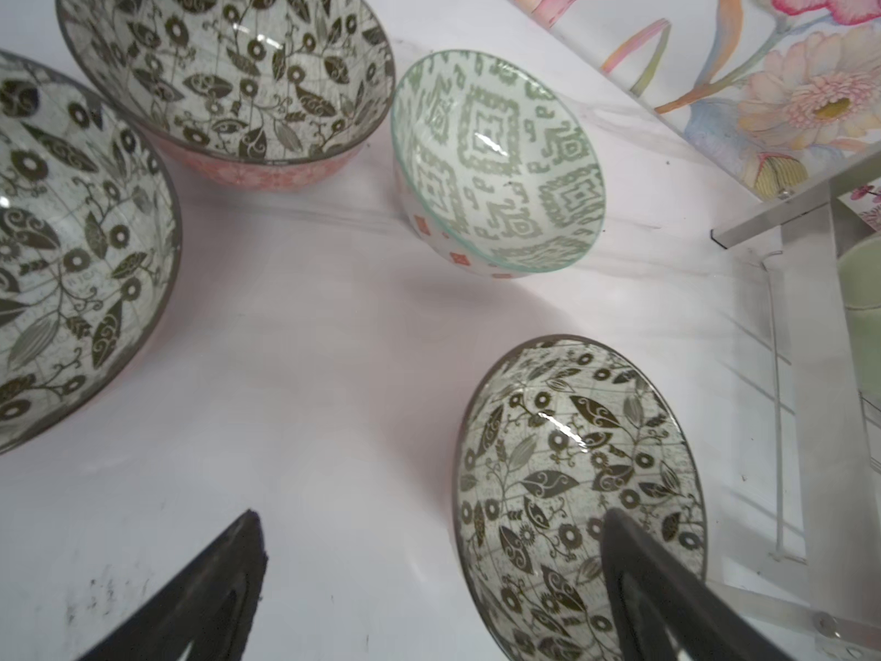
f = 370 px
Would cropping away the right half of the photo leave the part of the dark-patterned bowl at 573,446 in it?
no

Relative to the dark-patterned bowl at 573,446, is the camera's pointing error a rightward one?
no

